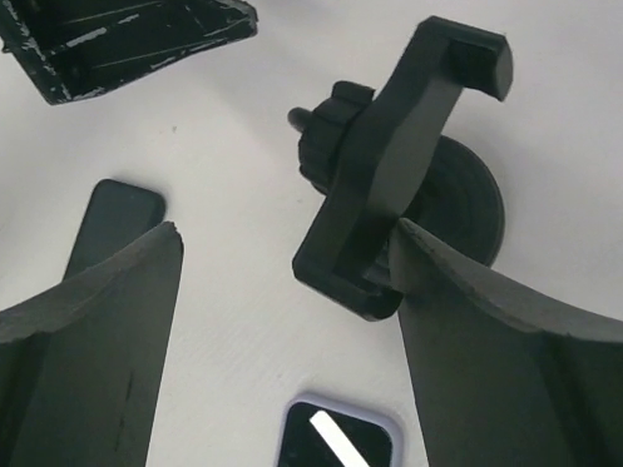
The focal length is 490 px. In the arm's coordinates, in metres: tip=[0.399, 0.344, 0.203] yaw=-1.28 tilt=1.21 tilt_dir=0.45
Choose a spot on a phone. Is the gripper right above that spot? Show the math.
Phone: at (327, 432)
Where the gripper would land: (398, 280)
Gap right in the picture ≈ -0.048 m
Gap up in the picture ≈ -0.092 m
Picture right, in the arm's axes = (cos(yaw), sin(yaw)) = (cos(-1.28), sin(-1.28)) = (0.287, -0.958)
Picture up, in the arm's axes = (-sin(yaw), cos(yaw)) = (0.958, 0.287)
Move = gap right × picture right + gap up × picture up = -0.048 × (0.287, -0.958) + (-0.092) × (0.958, 0.287) = (-0.102, 0.020) m
Goal = tip + move = (0.399, 0.344) + (-0.102, 0.020) = (0.297, 0.364) m
Length of the move = √((-0.102)² + 0.020²) = 0.104 m
Lined up (within 0.02 m)? 0.104 ≥ 0.02, so no
